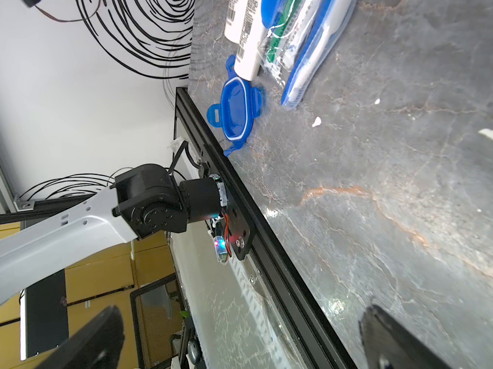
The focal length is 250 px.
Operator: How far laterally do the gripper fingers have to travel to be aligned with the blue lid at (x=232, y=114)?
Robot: Left by 19 mm.
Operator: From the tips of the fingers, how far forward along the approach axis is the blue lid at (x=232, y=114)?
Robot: 293 mm.
